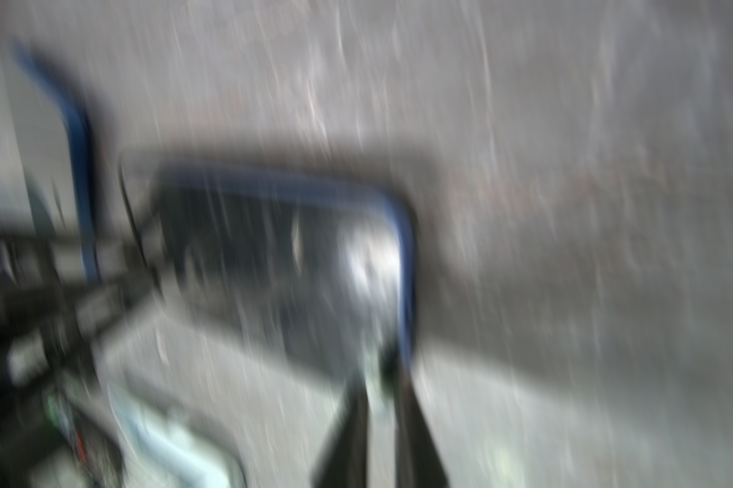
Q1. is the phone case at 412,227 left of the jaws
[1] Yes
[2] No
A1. [2]

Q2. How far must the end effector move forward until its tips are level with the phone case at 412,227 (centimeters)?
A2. 2.3 centimetres

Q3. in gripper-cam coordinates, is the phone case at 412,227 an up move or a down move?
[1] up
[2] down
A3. [1]

